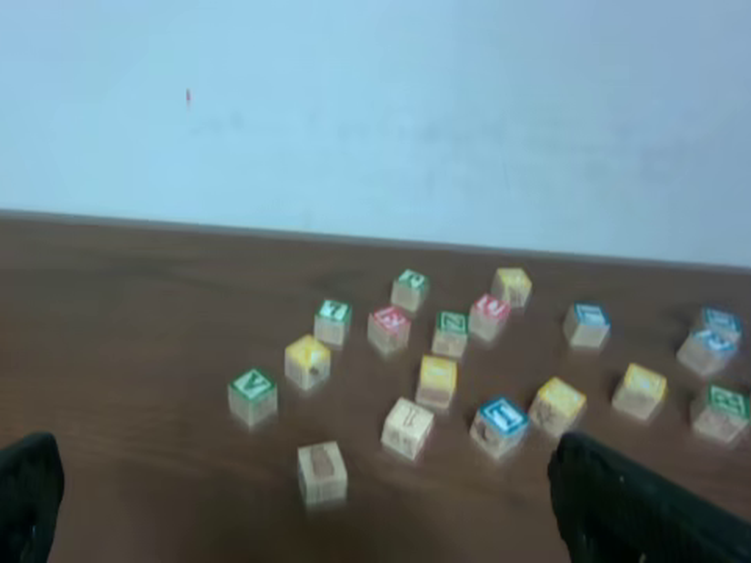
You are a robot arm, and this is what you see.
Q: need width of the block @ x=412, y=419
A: 3.2 centimeters wide.
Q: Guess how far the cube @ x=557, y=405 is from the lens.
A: About 41.4 centimeters from the camera.
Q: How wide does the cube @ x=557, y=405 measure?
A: Maybe 3.7 centimeters.
